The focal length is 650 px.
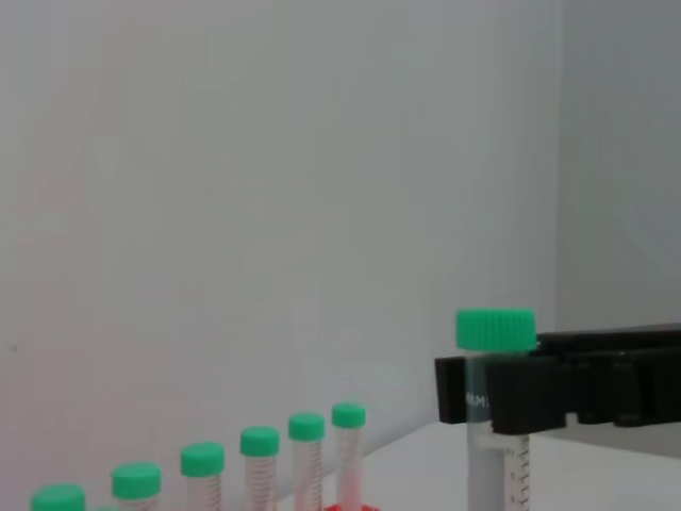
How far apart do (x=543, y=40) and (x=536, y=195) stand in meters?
0.241

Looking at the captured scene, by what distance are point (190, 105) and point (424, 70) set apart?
1.158ft

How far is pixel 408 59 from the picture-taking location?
74.1 cm

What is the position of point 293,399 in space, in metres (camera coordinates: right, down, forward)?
(-0.038, 0.133, 0.608)

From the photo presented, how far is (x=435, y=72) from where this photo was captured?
786 mm

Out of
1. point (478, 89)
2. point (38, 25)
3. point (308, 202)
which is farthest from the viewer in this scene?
point (478, 89)

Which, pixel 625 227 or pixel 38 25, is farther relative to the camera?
pixel 625 227

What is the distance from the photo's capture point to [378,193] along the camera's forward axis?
0.704m

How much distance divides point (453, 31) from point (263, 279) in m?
0.442

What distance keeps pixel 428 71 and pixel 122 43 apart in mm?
412

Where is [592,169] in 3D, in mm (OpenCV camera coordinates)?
(403, -138, 1019)

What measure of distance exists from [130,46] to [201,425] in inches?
11.60

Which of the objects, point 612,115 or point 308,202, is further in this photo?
point 612,115

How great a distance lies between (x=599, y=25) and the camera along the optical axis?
101.3cm

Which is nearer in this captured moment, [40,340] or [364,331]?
[40,340]

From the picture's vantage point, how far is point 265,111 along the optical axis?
57.1 centimetres

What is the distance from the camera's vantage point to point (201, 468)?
0.996ft

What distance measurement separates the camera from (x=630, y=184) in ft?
3.231

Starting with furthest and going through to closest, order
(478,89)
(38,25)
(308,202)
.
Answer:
(478,89)
(308,202)
(38,25)

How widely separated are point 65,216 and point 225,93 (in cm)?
17.4

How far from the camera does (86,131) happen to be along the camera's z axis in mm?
443

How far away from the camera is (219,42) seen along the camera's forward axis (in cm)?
52.9

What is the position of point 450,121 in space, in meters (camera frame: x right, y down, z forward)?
(0.147, -0.172, 0.818)
